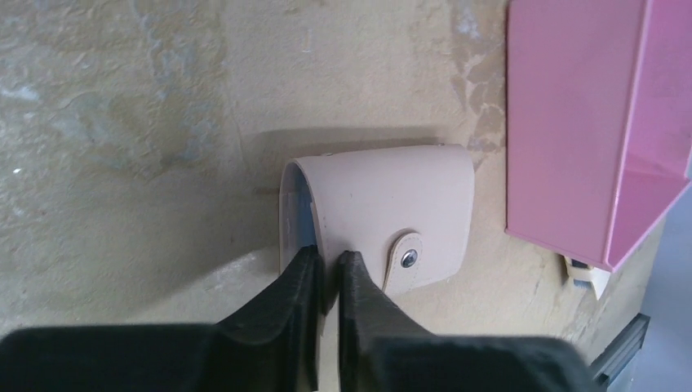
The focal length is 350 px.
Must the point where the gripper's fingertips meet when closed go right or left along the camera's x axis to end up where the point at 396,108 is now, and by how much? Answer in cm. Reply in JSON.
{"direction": "right", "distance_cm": 3.1}

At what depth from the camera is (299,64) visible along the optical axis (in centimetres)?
14.6

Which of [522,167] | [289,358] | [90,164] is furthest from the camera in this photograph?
[522,167]

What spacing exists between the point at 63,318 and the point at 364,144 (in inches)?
5.41

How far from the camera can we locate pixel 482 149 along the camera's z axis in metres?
0.235

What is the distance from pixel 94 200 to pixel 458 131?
187 millimetres

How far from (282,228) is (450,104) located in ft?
0.405

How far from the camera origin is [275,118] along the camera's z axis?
0.478 ft

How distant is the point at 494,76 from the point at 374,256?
15.1cm

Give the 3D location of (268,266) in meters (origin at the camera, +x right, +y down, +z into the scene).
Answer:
(-0.038, 0.031, 0.161)

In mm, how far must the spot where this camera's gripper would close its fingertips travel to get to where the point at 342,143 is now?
54

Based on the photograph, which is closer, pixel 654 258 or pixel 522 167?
pixel 522 167

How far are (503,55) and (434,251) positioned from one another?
0.141 metres

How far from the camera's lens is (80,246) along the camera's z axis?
0.382 ft

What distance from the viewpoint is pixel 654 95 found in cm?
28.4

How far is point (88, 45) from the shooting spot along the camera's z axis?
0.346 ft

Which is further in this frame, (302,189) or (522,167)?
(522,167)

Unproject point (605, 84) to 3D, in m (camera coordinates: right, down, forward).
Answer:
(0.135, -0.060, 0.185)

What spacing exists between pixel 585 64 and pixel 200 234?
0.696 feet

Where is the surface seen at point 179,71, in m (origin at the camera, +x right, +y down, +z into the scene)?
(-0.059, -0.044, 0.121)

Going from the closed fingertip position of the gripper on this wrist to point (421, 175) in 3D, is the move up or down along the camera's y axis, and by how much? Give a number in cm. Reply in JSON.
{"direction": "up", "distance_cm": 3.4}

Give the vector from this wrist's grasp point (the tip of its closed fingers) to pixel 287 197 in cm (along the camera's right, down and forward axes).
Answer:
(-2.0, -2.5, 0.2)

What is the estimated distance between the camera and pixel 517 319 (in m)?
0.339

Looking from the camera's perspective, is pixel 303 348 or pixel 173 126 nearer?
pixel 303 348

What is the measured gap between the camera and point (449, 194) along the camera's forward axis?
16.9cm

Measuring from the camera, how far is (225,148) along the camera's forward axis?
13.7cm

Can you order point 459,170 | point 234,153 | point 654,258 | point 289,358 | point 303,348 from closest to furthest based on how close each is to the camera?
1. point 289,358
2. point 303,348
3. point 234,153
4. point 459,170
5. point 654,258
